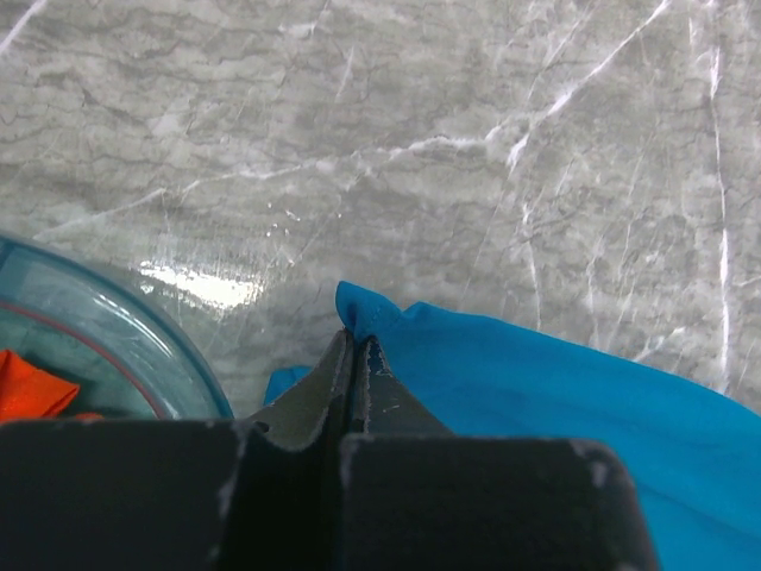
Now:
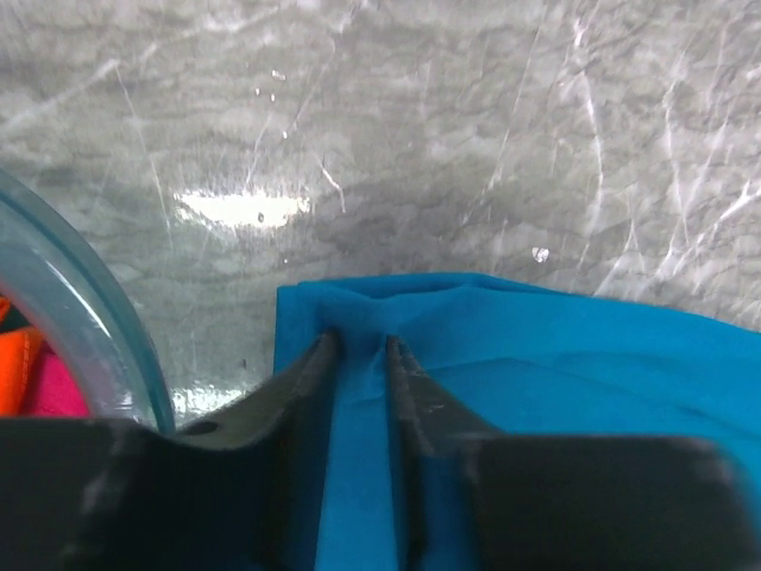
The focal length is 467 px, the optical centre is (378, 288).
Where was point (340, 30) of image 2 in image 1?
[347, 189]
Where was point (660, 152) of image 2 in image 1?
[584, 309]
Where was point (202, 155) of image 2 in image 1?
[220, 271]
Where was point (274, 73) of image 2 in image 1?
[289, 214]
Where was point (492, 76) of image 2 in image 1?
[460, 237]
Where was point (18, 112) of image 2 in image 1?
[71, 219]
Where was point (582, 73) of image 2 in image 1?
[527, 242]
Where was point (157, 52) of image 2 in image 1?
[198, 187]
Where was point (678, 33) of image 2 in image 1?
[597, 223]
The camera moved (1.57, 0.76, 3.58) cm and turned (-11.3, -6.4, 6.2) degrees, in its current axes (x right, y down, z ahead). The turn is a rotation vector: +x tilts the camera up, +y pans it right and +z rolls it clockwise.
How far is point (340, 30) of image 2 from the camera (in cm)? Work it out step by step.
Match in image 1: (347, 189)
Lens distortion: small
Without the rotation = (347, 189) rotated by (11.3, 6.4, -6.2) degrees = (383, 89)
Parallax in y = 89 - 30 = 59 px
Pixels from centre = 89 - 288 = -199 px
Depth = (focal length * move down - pixels from centre * move ahead) / parallax = (467 * 0.76 - (-199) * 3.58) / 59 = (354.92 - (-712.42)) / 59 = 1067.34 / 59 = 18.1 cm
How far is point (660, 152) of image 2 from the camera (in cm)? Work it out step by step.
Match in image 1: (584, 309)
Lens distortion: small
Without the rotation = (584, 309) rotated by (11.3, 6.4, -6.2) degrees = (650, 188)
Parallax in y = 188 - 152 = 36 px
Pixels from centre = 188 - 288 = -100 px
Depth = (focal length * move down - pixels from centre * move ahead) / parallax = (467 * 0.76 - (-100) * 3.58) / 36 = (354.92 - (-358)) / 36 = 712.92 / 36 = 19.8 cm
